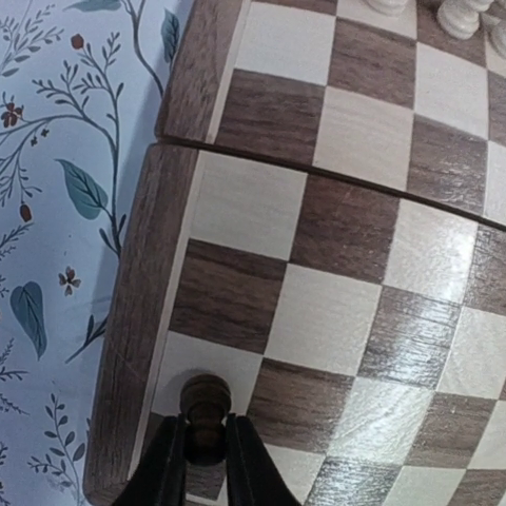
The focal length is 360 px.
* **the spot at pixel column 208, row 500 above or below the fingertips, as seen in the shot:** Below
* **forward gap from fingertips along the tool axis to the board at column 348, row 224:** 33mm
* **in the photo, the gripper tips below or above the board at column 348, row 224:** Below
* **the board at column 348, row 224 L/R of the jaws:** Right
